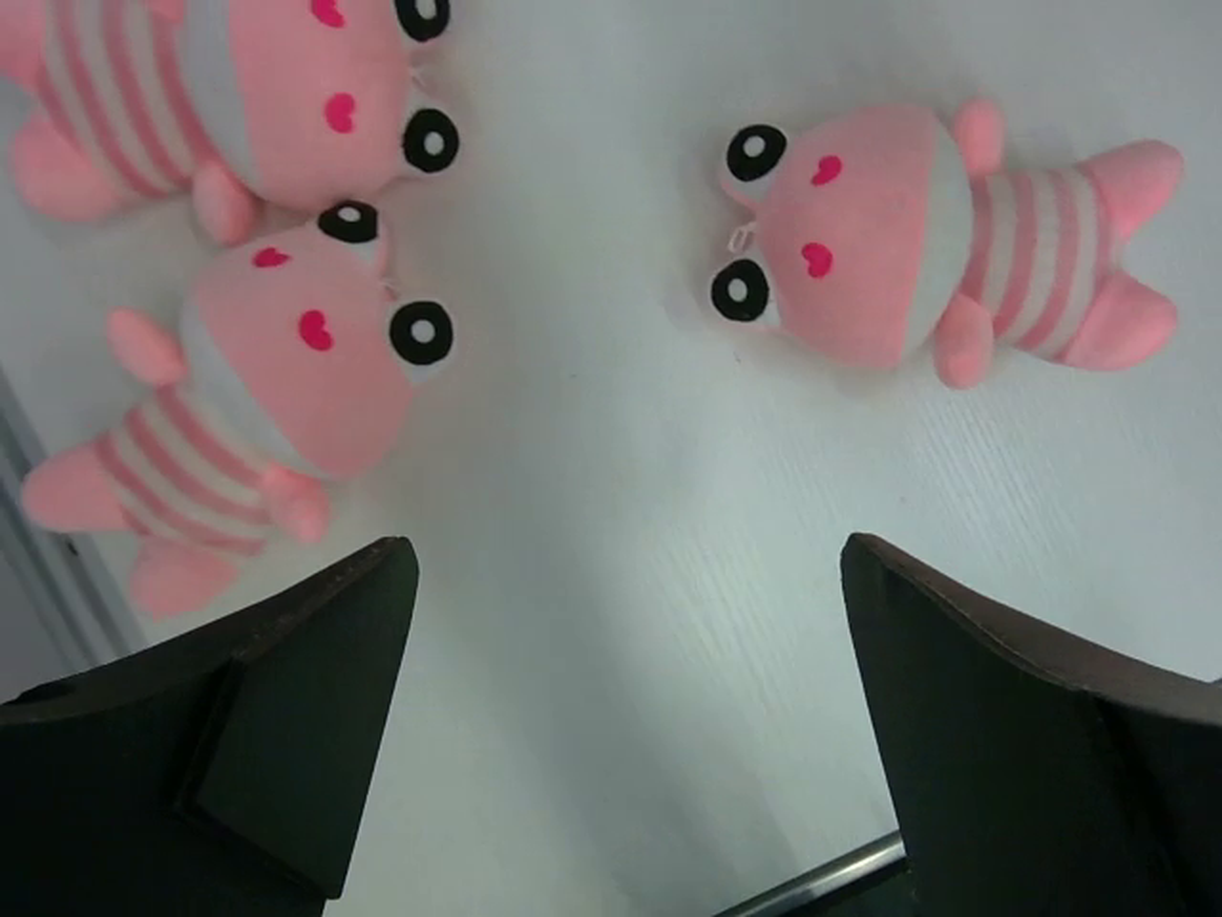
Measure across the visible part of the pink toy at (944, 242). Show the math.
Real size ≈ 17.1 cm
Opposite edges: (735, 234), (1119, 249)
Apparent size = √((1119 − 735)² + (249 − 234)²) = 384 px
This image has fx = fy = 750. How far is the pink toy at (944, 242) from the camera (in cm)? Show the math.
Depth = focal length × real size / apparent size = 750 × 17.1 / 384 = 33.4 cm
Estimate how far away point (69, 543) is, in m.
0.40
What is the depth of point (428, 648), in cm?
39.9
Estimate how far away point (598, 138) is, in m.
0.38
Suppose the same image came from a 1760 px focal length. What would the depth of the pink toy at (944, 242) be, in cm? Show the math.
Depth = focal length × real size / apparent size = 1760 × 17.1 / 384 = 78.4 cm
